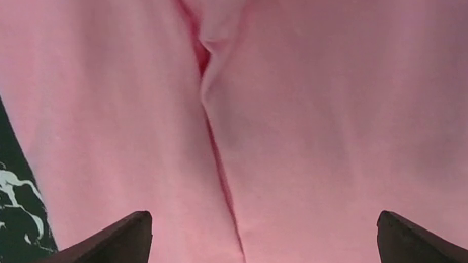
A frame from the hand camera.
Query: I need the approach-axis distance from the fingertips to the pink cloth at x=368, y=84.
1: 1.7 inches 2: 3.3 inches 3: 6.3 inches 4: 0.9 inches
Result: 1
